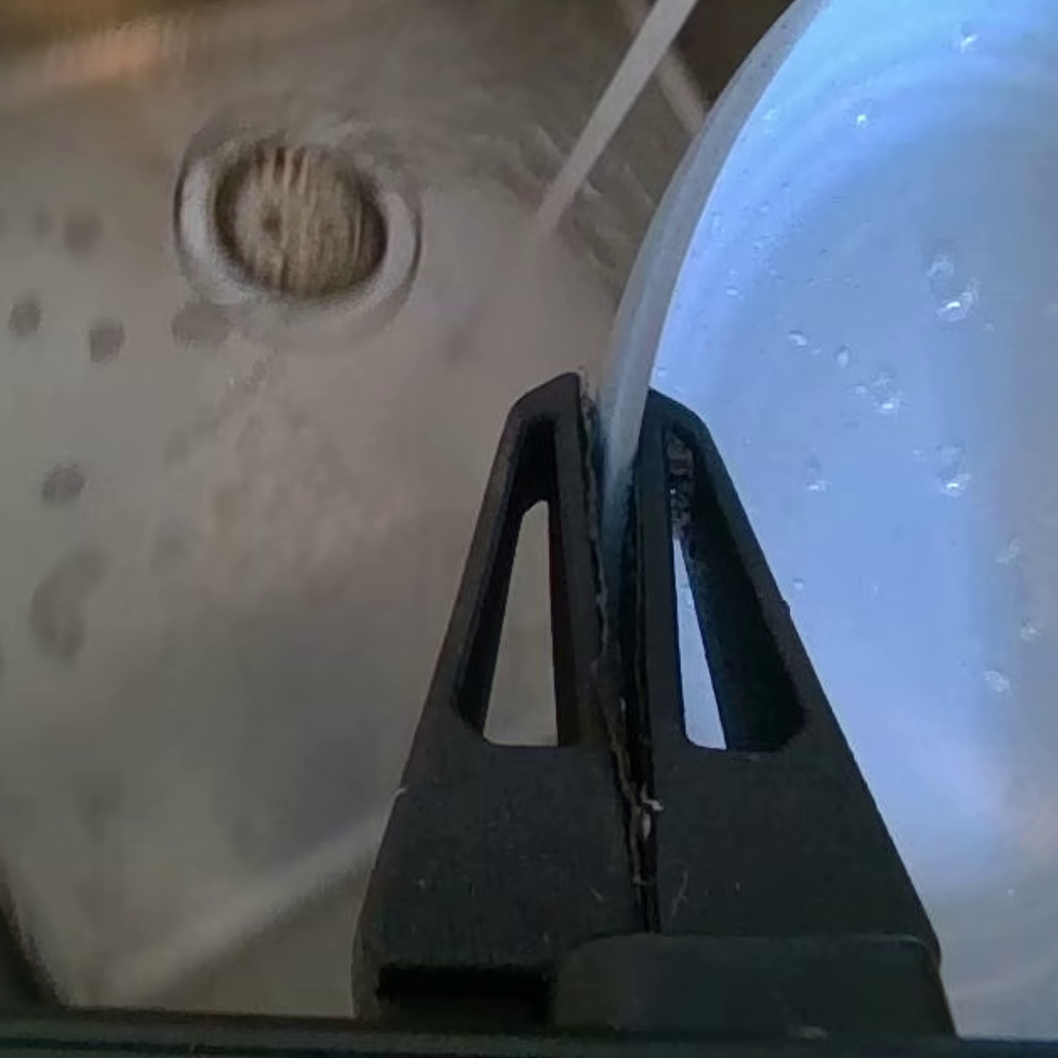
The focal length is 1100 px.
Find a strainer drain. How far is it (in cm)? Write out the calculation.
Location: (290, 201)
Opposite edges: (178, 237), (413, 226)
Apparent size = √((413 - 178)² + (237 - 226)²) = 235 px
Actual size ≈ 11.0 cm
Depth = focal length × actual size / apparent size = 1100 × 11.0 / 235 = 51.5 cm
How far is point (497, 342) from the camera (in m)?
0.532
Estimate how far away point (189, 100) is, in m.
0.493
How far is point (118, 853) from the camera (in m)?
0.421
